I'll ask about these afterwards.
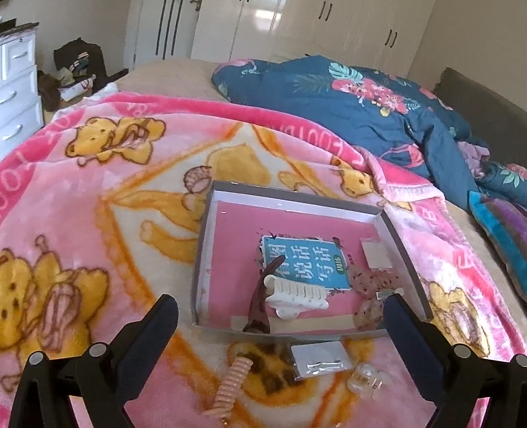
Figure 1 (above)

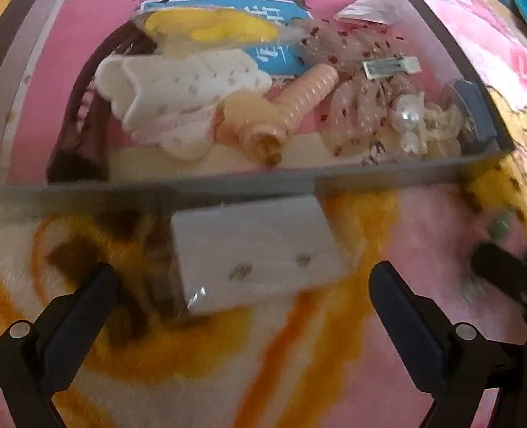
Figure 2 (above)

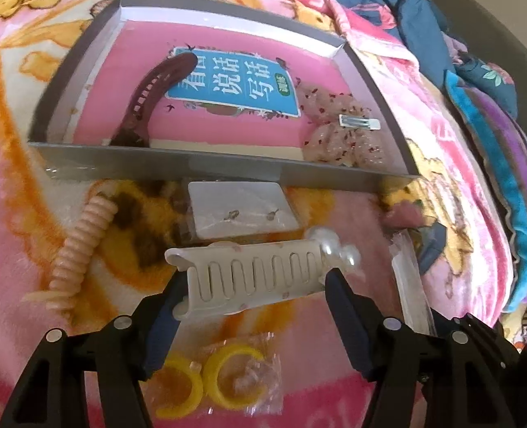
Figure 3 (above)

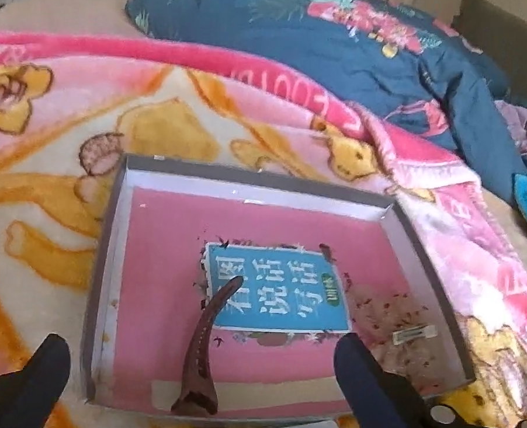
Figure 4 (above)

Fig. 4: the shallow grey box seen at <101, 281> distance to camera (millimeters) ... 221
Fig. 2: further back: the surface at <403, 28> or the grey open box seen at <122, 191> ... surface at <403, 28>
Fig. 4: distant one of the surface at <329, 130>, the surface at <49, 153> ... surface at <329, 130>
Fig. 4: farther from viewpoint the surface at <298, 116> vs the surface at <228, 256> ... surface at <298, 116>
